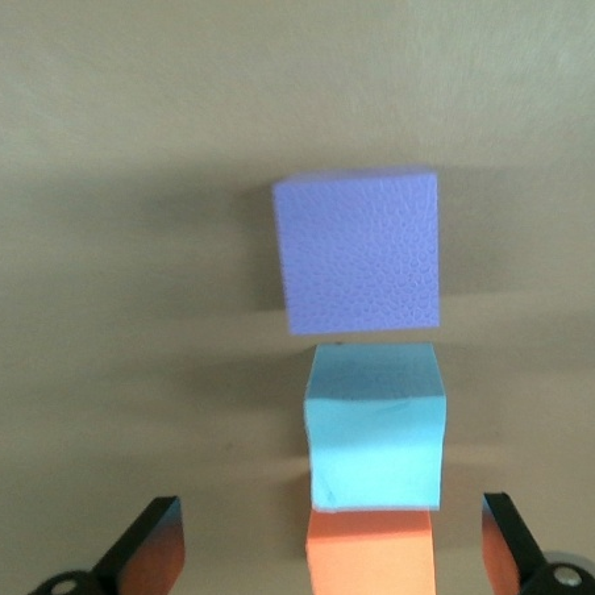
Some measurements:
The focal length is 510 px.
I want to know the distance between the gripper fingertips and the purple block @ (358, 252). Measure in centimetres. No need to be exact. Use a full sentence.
The distance separating the purple block @ (358, 252) from the fingertips is 9 centimetres.
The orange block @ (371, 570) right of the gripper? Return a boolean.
true
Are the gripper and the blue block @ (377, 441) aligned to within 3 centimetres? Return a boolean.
true
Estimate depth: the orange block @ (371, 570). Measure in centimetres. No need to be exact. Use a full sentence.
The estimated depth of the orange block @ (371, 570) from the camera is 25 centimetres.
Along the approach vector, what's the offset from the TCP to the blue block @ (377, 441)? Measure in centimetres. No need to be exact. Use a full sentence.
Measured along the approach axis, the fingertips are short of the blue block @ (377, 441) by 5 centimetres.
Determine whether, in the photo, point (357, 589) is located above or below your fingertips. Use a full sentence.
In the photo, point (357, 589) is below the fingertips.
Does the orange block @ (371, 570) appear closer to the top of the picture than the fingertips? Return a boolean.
False.
